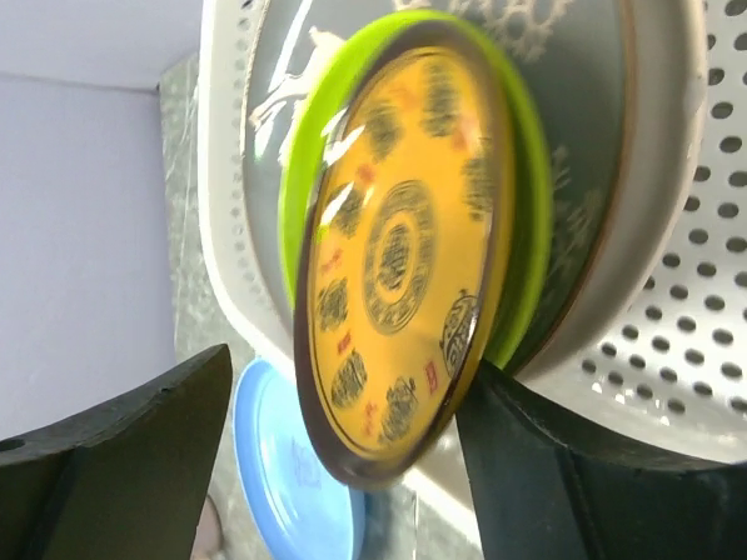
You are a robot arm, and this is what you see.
Relative to the end effector, the grey snowflake plate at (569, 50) falls on the right.
From the viewpoint of this photo, the grey snowflake plate is 13.1 cm away.
